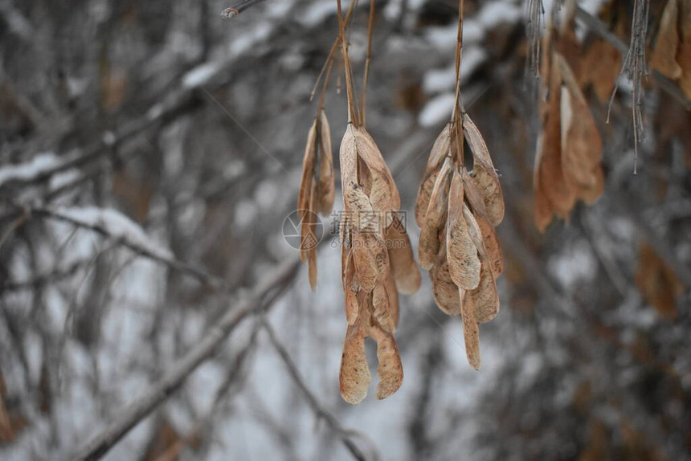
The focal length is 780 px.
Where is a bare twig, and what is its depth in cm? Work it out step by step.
Location: (136, 248)
Edge pixels: (21, 208), (230, 287)
Apparent span = √((230 − 21)² + (287 − 208)²) = 223 px
Physical span ≈ 11.3 cm
Distance = focal length × physical span / apparent span = 780 × 11.3 / 223 = 39.5 cm
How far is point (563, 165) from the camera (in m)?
0.327
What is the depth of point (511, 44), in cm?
52.9
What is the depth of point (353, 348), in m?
0.271
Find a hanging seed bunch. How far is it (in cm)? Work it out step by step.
Location: (563, 139)
Edge pixels: (550, 25), (566, 218)
Apparent span = √((566 − 550)² + (218 − 25)²) = 194 px
Physical span ≈ 8.3 cm
Distance = focal length × physical span / apparent span = 780 × 8.3 / 194 = 33.4 cm
